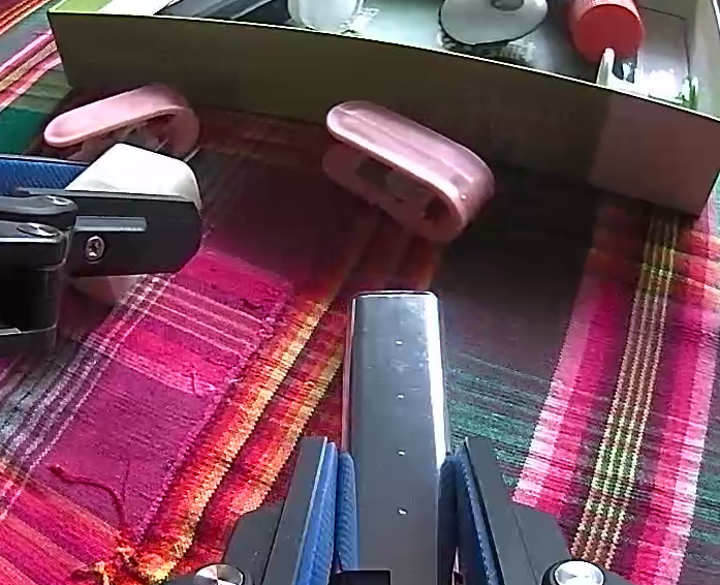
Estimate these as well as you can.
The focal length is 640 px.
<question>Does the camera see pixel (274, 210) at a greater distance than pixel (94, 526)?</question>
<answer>Yep</answer>
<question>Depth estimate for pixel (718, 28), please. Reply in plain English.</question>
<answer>The range from the camera to pixel (718, 28) is 18.1 cm.</answer>
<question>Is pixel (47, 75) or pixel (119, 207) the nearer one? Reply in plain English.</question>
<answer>From the camera's viewpoint, the closer of pixel (47, 75) and pixel (119, 207) is pixel (119, 207).</answer>
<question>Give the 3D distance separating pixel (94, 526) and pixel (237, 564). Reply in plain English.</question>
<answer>Pixel (237, 564) lies at a distance from pixel (94, 526) of about 5.7 cm.</answer>
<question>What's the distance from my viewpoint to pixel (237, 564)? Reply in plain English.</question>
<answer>The image puts pixel (237, 564) at a depth of 8.2 cm.</answer>
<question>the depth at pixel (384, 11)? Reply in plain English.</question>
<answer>From the viewpoint of this photo, pixel (384, 11) is 25.4 cm away.</answer>
